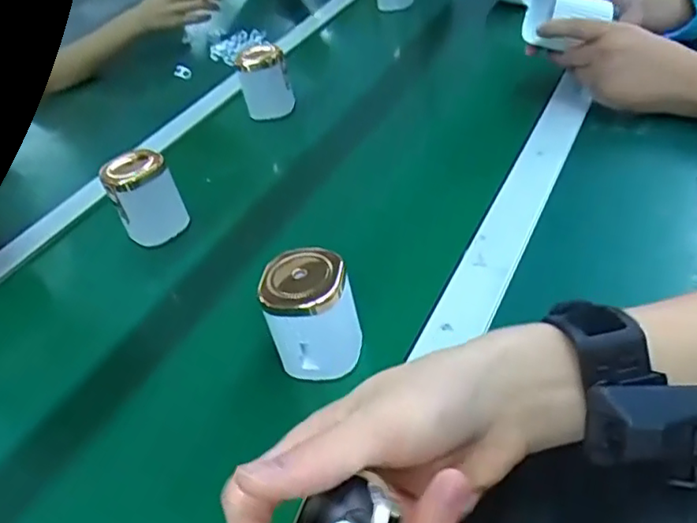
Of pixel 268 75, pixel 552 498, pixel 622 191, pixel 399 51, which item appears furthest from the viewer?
pixel 399 51

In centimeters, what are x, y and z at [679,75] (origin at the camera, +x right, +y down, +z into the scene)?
(28.6, -16.1, 52.6)

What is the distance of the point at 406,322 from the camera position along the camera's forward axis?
2.667 feet

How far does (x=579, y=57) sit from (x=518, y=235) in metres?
0.224

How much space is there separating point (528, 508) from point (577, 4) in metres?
0.478

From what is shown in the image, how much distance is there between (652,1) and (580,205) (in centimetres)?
31.2

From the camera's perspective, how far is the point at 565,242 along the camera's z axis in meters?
0.484

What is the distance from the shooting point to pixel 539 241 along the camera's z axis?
0.484 m

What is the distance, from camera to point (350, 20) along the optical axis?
1021mm

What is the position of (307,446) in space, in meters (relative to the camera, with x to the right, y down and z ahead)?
(-0.015, 0.068, 0.224)

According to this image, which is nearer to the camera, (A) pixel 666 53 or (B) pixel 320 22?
(A) pixel 666 53

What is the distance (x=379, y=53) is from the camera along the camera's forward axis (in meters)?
1.036

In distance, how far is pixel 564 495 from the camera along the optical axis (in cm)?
31.0

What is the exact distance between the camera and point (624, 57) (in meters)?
0.518

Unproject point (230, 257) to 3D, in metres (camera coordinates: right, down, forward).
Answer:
(-0.123, -0.004, 0.636)

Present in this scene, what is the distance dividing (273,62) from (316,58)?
423 mm

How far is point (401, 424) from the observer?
230 millimetres

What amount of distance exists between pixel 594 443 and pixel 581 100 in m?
0.450

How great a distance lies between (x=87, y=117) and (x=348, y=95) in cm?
45.8

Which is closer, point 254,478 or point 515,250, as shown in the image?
point 254,478

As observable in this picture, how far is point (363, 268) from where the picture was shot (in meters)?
0.785

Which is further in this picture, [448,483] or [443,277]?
[443,277]

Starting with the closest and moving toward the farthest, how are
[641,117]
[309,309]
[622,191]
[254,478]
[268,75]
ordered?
[254,478]
[309,309]
[622,191]
[641,117]
[268,75]
